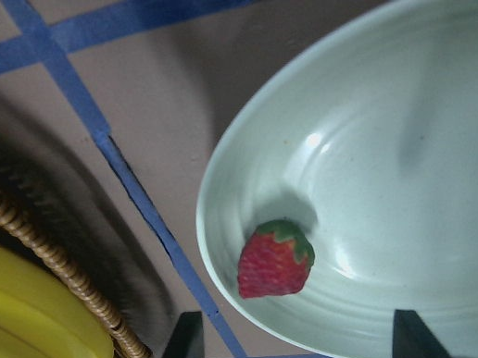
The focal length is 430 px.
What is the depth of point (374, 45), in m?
0.117
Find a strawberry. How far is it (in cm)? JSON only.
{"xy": [275, 263], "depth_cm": 18.3}
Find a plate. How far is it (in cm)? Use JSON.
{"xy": [403, 139], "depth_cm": 15.1}
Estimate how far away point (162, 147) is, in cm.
16.8
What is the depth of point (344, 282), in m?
0.213
